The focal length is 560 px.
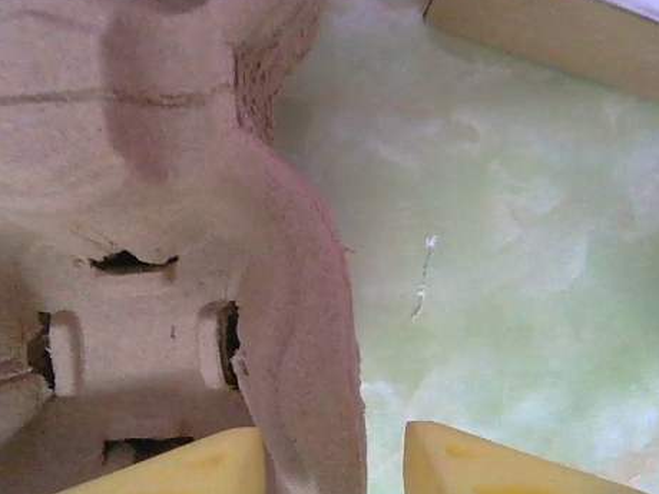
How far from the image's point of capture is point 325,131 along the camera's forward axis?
18.5 centimetres

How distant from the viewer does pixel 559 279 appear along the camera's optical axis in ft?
0.615

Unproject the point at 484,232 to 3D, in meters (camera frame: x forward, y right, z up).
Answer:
(0.187, 0.052, 0.005)

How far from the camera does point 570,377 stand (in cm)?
18.9

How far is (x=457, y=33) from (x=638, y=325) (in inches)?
4.52

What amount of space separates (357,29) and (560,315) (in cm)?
11.7

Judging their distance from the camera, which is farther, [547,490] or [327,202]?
[327,202]

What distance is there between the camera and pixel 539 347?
0.189 m

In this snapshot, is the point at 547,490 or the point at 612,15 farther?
the point at 612,15

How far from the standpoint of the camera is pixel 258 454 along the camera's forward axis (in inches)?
3.39

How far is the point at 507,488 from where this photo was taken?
0.236 ft

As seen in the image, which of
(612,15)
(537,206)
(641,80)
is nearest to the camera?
(612,15)

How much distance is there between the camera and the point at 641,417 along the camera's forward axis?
0.623ft

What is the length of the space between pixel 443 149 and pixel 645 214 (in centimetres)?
7.1

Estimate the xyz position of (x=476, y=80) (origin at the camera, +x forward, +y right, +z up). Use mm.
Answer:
(184, 49, 55)

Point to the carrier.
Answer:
(75,247)

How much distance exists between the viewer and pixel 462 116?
184mm

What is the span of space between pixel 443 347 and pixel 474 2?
0.354 feet
